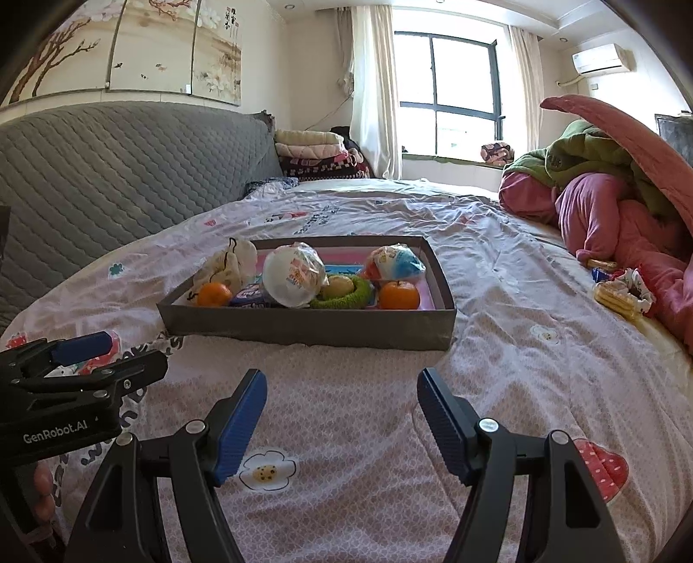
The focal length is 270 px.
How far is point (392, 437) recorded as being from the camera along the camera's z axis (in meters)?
0.139

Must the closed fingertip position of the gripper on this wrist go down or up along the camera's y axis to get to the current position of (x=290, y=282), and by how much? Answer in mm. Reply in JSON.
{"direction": "up", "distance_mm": 53}

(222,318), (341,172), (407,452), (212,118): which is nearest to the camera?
(407,452)

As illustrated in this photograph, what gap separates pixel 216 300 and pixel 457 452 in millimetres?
249

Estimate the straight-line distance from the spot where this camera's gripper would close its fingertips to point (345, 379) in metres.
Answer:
0.058

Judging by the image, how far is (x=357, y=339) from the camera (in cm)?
21.6

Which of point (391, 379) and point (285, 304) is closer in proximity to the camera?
point (391, 379)

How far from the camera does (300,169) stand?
1810mm

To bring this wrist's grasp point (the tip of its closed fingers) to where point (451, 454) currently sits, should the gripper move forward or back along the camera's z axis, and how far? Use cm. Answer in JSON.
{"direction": "back", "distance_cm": 5.9}

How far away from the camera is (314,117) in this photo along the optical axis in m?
2.306

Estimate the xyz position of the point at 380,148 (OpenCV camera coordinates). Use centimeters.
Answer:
(36.4, -152.9, 229.4)

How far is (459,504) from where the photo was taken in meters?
0.098

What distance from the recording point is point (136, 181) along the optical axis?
63.0 cm

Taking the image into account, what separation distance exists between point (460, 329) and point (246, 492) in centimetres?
21.7

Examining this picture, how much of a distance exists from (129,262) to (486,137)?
12.536 feet

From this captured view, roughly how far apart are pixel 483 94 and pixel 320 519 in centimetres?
406.6

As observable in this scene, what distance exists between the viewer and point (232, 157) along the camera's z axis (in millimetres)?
1188

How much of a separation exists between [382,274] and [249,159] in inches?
58.39

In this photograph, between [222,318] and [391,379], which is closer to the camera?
[391,379]

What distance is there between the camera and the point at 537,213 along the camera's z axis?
67.3cm

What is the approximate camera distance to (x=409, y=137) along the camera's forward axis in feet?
9.318

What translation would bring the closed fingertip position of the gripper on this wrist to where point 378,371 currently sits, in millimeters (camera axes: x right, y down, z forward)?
(24, 13, 59)

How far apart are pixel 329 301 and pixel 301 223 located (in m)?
0.414

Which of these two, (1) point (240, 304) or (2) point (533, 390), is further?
(1) point (240, 304)

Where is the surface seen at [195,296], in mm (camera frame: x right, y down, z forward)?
(-172, -8, 276)

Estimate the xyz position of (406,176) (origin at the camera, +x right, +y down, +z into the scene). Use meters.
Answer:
(0.674, -1.373, 2.587)

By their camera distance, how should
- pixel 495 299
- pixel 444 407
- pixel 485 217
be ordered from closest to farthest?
pixel 444 407 < pixel 495 299 < pixel 485 217
